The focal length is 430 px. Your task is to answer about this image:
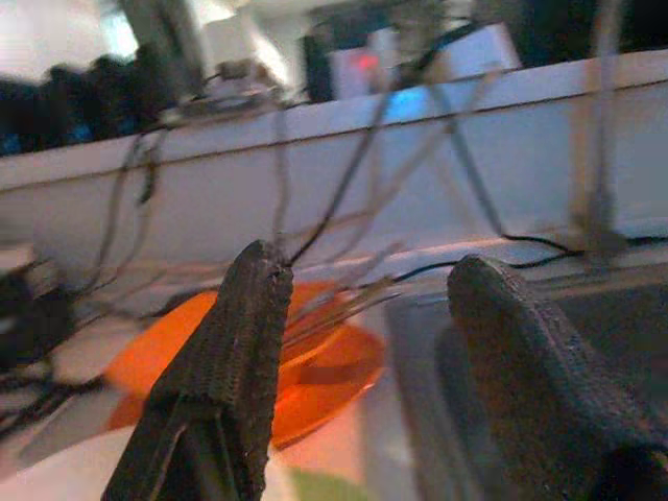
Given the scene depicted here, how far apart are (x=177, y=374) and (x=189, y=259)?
19.75 inches

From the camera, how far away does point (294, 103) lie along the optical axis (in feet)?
1.60

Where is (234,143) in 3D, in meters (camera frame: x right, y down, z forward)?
(-0.117, -0.126, 0.487)

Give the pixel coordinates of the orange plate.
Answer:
[165,347]

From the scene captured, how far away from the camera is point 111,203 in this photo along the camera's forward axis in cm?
52.5

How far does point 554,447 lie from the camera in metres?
0.06

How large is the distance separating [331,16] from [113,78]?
0.939ft

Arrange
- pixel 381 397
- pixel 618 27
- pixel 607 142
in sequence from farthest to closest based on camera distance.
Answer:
pixel 607 142 > pixel 618 27 > pixel 381 397

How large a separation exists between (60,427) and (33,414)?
3.5cm

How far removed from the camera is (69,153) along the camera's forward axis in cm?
49.1

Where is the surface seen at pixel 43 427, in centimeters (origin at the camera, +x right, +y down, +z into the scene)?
(-25.7, 15.4, 37.0)

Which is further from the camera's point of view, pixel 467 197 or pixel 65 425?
pixel 467 197

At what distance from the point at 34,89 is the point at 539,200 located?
2.178ft

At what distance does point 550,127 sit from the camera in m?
0.47

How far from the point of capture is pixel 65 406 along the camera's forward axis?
394mm

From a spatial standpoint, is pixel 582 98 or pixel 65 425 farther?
pixel 582 98

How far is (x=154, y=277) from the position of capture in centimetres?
54.7

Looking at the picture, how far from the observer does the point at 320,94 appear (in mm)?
530
